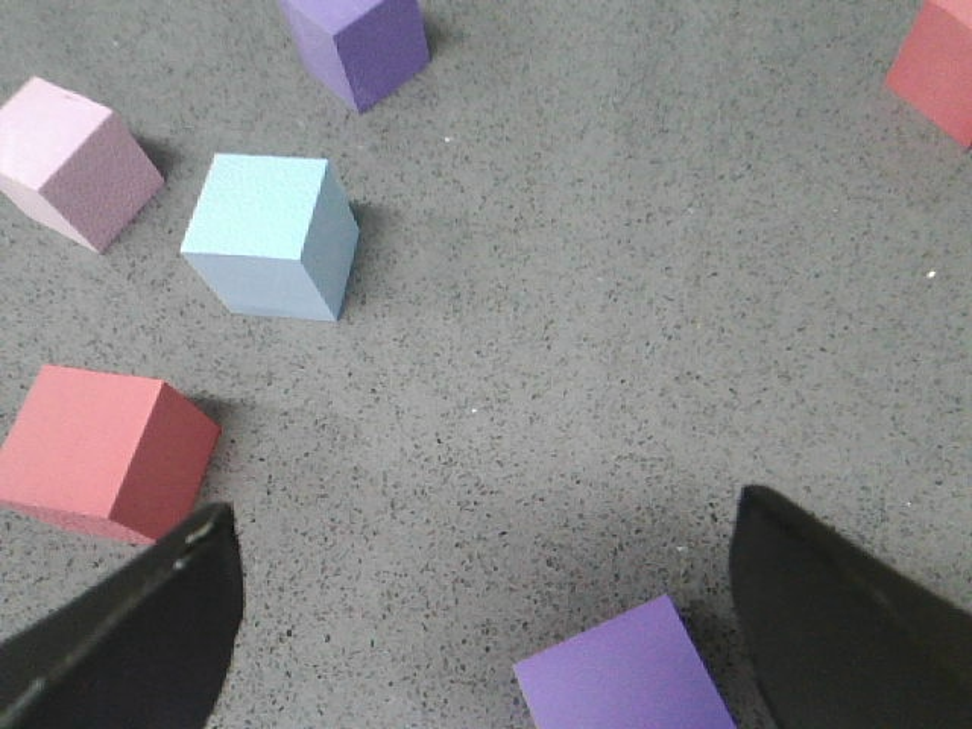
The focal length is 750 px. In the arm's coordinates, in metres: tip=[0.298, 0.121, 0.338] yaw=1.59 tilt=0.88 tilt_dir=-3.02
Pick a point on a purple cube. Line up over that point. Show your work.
Purple cube: at (628, 681)
Where the gripper would land: (560, 674)
Error right in the picture: about 0.022 m
Error up in the picture: about -0.002 m
Picture right, in the arm's axes = (cos(yaw), sin(yaw)) = (cos(1.59), sin(1.59)) = (-0.019, 1.000)
Picture up, in the arm's axes = (-sin(yaw), cos(yaw)) = (-1.000, -0.019)
Move = error right * picture right + error up * picture up = 0.022 * (-0.019, 1.000) + (-0.002) * (-1.000, -0.019) = (0.002, 0.022) m
Goal = tip + move = (0.298, 0.121) + (0.002, 0.022) = (0.300, 0.143) m
Length of the move = sqrt(0.002^2 + 0.022^2) = 0.022 m
Lined up to begin with (within 0.02 m)? 0.022 >= 0.02, so no
